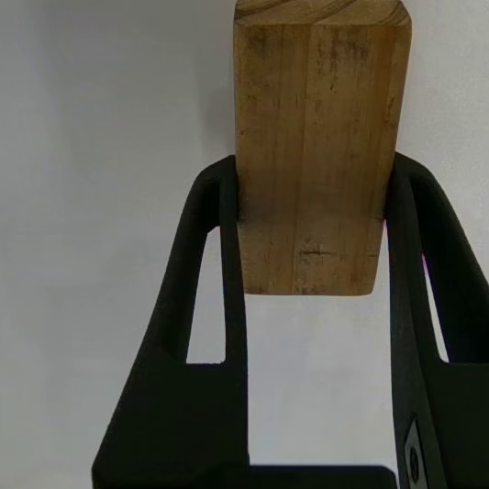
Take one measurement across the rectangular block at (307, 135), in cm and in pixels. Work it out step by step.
Physical size ≈ 3.5 cm
Edge pixels: (236, 135), (395, 135)
Size in the image = 395 - 236 = 159 px
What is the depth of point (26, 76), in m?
0.176
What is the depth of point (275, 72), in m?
0.121
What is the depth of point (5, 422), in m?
0.236
